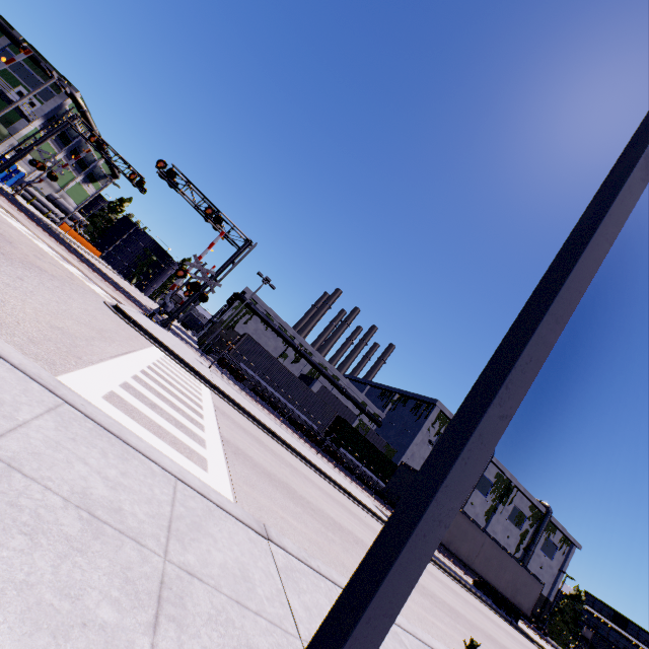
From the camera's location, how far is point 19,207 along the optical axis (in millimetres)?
20828

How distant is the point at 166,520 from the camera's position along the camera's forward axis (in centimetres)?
250

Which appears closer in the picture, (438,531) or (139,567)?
(438,531)

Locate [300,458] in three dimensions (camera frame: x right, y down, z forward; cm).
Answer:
(-116, 654, 1579)

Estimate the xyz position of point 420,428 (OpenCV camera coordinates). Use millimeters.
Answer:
(13603, 14754, 46062)

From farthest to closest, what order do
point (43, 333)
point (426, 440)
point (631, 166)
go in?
point (426, 440) > point (43, 333) > point (631, 166)

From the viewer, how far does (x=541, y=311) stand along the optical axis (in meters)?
1.88

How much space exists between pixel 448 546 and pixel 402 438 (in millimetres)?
25151

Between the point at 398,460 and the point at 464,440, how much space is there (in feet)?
157

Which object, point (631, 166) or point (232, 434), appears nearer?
point (631, 166)

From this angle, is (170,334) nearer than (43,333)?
No

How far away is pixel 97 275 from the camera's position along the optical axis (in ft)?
75.8

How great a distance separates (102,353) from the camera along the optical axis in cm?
649

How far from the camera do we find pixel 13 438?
2047 mm

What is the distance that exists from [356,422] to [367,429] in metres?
2.20

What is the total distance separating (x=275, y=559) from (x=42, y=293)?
7.49 metres

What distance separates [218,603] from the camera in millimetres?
2107

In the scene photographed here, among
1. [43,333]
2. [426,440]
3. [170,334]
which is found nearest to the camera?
[43,333]

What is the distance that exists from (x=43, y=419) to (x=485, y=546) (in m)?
30.3

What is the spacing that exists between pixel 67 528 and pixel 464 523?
2820 cm

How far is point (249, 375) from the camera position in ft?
98.9

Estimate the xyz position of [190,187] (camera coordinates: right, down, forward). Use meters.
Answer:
(-9.76, -9.98, 23.58)

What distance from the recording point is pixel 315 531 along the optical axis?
652 cm
